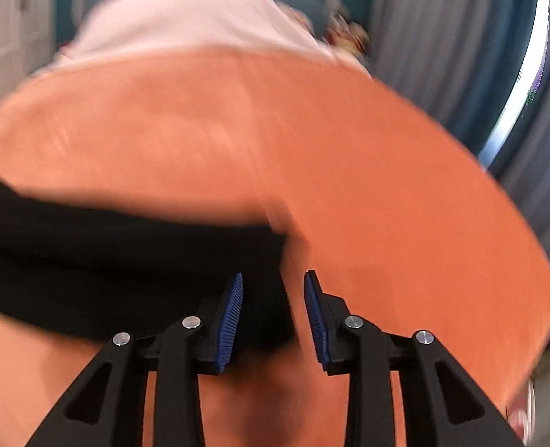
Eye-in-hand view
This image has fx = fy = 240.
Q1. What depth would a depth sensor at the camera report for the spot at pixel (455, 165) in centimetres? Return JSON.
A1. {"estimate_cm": 40.7}

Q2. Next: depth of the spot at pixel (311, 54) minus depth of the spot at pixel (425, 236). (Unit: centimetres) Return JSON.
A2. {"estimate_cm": 59.6}

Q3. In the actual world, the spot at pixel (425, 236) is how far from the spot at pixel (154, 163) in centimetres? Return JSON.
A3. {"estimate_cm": 32.5}

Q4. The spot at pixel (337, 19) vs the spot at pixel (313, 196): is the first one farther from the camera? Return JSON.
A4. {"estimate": true}

